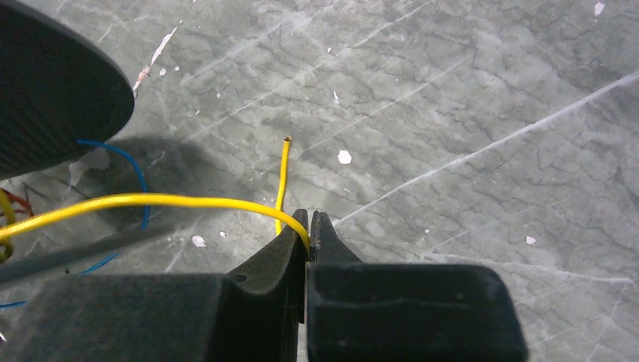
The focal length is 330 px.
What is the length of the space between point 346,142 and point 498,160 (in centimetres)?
7.3

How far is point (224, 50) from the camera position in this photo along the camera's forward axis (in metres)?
0.17

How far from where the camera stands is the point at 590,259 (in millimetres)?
151

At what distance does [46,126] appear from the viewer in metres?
0.13

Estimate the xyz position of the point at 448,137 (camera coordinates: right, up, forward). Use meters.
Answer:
(0.060, 0.020, 0.158)

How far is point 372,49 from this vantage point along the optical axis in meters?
0.16

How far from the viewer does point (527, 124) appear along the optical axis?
152mm

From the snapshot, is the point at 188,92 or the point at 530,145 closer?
the point at 530,145

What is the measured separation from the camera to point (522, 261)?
15.6cm

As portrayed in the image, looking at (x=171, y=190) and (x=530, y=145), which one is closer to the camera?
(x=530, y=145)

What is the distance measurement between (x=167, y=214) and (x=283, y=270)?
13.3cm

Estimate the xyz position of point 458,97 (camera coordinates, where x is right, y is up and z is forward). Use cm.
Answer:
(6.4, 3.9, 15.6)

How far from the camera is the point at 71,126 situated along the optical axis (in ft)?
0.46

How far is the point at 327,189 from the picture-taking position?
17.0cm

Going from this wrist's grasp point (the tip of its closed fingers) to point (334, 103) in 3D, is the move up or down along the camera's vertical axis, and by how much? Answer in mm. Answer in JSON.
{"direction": "up", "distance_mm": 57}

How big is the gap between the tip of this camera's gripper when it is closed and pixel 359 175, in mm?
36

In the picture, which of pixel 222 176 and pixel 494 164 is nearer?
pixel 494 164

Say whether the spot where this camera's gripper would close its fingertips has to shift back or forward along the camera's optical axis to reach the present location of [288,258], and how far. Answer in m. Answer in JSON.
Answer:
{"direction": "back", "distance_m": 0.061}

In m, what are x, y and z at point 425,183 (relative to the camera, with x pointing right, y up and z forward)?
(0.049, -0.002, 0.161)

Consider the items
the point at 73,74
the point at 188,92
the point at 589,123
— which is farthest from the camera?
the point at 188,92

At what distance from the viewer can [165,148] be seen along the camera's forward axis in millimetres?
183

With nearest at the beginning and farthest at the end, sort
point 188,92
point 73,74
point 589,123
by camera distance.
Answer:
1. point 73,74
2. point 589,123
3. point 188,92

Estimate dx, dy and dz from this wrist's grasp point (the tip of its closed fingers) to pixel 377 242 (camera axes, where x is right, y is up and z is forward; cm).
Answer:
(3.3, -1.3, 1.8)

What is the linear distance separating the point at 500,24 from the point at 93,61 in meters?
0.17

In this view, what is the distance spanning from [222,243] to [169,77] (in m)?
0.10

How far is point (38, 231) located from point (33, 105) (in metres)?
0.13

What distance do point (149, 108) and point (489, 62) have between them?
180mm
